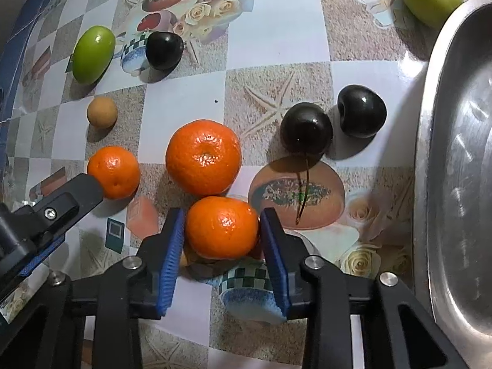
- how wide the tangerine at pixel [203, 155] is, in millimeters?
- 39 millimeters
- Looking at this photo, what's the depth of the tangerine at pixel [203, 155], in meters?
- 0.123 meters
